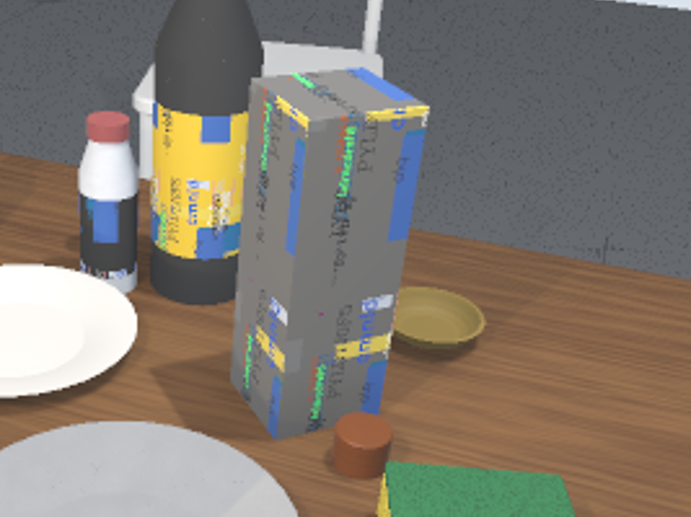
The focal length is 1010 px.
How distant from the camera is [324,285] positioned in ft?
1.906

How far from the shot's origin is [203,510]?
21.61 inches

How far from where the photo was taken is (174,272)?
742 mm

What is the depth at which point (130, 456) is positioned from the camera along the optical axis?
57.0cm

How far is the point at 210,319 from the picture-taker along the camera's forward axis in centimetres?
73.7
